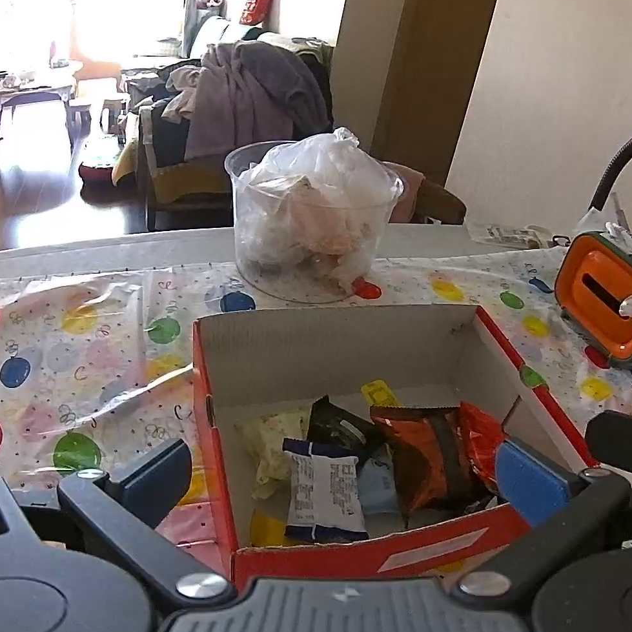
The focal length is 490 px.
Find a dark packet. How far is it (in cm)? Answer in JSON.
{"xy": [434, 476], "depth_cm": 35.6}
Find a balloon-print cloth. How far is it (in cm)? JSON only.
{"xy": [25, 379], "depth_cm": 41.9}
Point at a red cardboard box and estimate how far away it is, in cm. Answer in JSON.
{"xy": [254, 361], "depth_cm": 43.1}
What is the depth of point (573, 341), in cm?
65.8
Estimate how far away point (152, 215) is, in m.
2.059
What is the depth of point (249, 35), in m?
2.617
